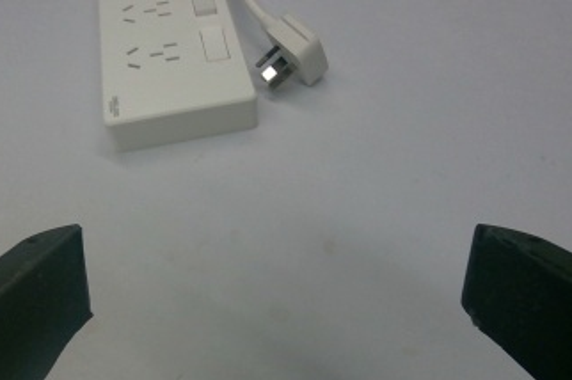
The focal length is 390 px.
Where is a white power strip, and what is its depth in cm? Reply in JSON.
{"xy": [178, 91], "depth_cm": 21.7}
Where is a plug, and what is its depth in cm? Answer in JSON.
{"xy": [297, 55], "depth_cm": 21.8}
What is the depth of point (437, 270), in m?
0.186
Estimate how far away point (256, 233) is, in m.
0.199
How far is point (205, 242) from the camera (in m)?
0.198
